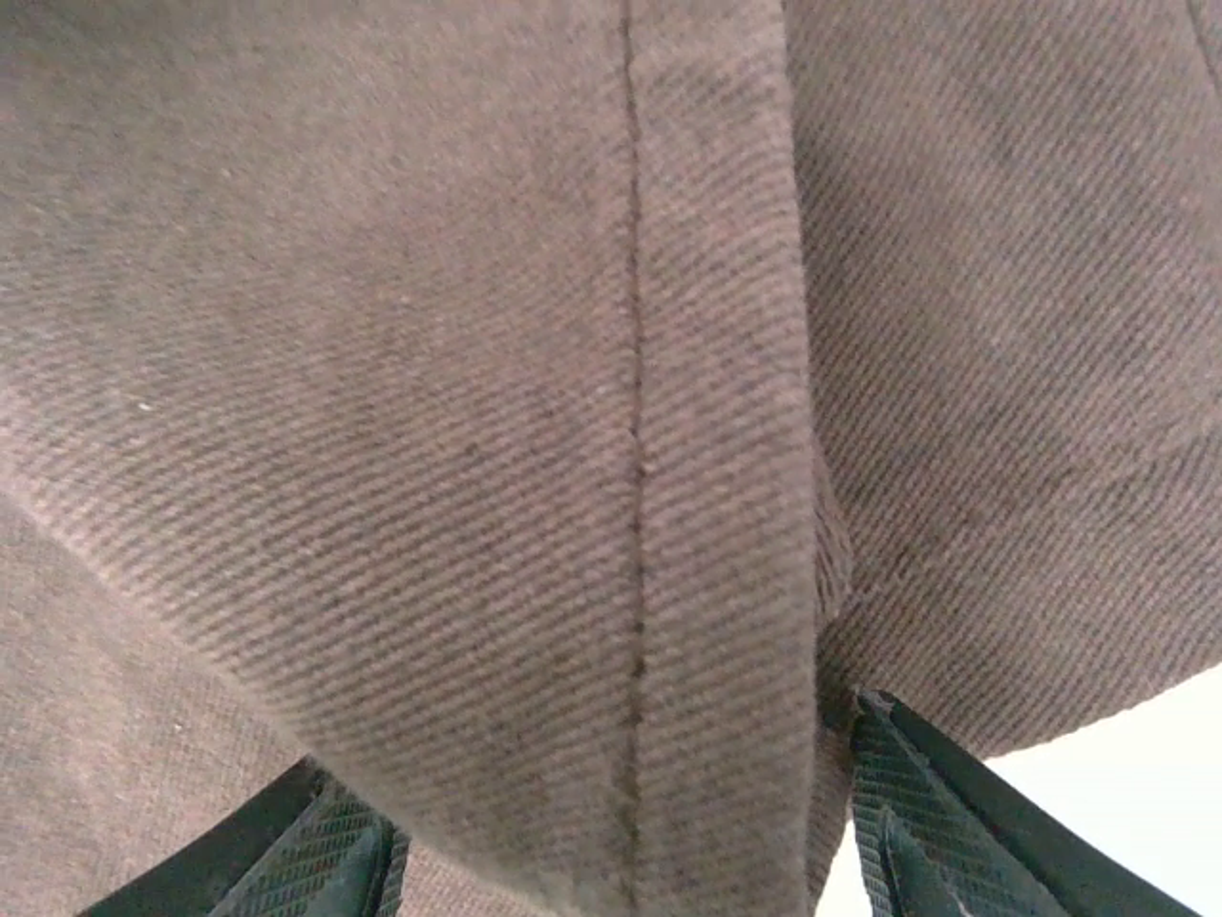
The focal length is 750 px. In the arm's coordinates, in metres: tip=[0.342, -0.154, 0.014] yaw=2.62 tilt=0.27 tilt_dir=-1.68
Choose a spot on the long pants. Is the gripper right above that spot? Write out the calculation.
Long pants: pixel (631, 476)
Spot straight below the gripper: (633, 735)
Error right in the image ≈ 0.002 m
Error up in the image ≈ 0.039 m
Image right, in the arm's axes = (cos(yaw), sin(yaw)) = (cos(2.62), sin(2.62)) = (-0.867, 0.498)
Image up, in the arm's axes = (-sin(yaw), cos(yaw)) = (-0.498, -0.867)
Move = error right × image right + error up × image up = 0.002 × (-0.867, 0.498) + 0.039 × (-0.498, -0.867) = (-0.021, -0.033) m
New position = tip + move = (0.342, -0.154) + (-0.021, -0.033) = (0.321, -0.187) m
Length of the move = √((-0.021)² + (-0.033)²) = 0.039 m
Lined up (within 0.02 m)? 0.039 ≥ 0.02, so no
